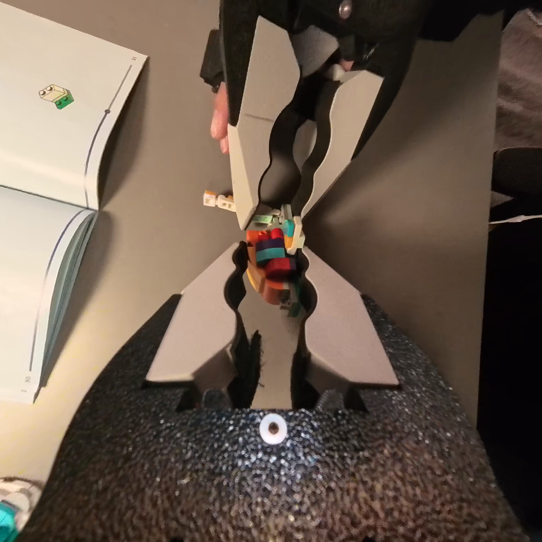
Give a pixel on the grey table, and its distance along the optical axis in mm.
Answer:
(381,205), 195 mm

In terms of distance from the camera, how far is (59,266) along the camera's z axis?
13.5 centimetres

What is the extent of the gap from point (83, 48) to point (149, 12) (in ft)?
0.186

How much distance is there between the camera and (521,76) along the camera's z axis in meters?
1.240

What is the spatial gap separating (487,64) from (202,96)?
280mm

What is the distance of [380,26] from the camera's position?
10.2 centimetres

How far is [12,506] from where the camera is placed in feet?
0.433

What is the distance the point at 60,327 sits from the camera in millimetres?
148

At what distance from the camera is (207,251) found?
0.168 m

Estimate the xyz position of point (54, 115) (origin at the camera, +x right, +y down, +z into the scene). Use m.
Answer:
(-0.136, -0.098, 0.143)

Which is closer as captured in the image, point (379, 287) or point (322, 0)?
point (322, 0)

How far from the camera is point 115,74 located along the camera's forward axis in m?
0.159

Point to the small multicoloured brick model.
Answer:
(272, 258)

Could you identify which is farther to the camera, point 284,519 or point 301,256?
point 301,256

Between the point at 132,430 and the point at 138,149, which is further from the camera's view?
the point at 138,149

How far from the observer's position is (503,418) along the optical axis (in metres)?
0.226

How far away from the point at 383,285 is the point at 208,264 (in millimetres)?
143

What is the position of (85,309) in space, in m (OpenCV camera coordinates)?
(-0.123, 0.025, 0.151)

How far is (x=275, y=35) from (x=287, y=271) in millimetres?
105
